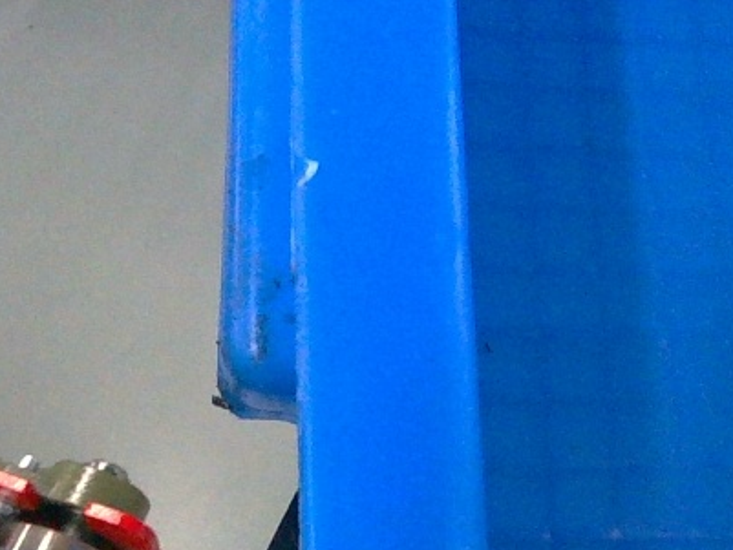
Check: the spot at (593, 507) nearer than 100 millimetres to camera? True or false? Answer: False.
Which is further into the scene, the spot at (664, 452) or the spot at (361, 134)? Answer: The spot at (664, 452).
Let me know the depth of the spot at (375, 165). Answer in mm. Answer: Approx. 69 millimetres.
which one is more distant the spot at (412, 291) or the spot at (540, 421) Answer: The spot at (540, 421).
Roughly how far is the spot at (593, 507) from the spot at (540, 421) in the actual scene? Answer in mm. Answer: Approx. 29 millimetres.
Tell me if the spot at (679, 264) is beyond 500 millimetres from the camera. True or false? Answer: False.
